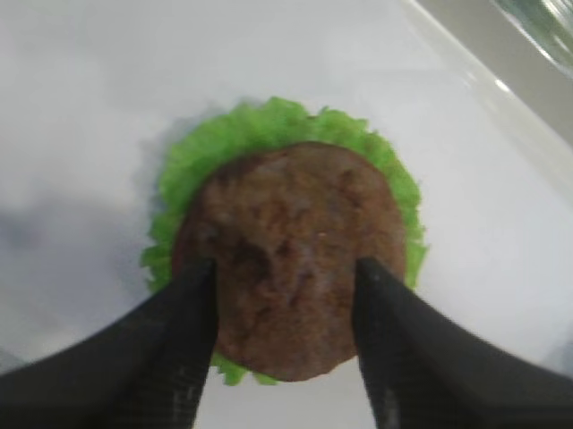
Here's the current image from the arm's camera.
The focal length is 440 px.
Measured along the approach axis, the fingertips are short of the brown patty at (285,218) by 3.8 cm.
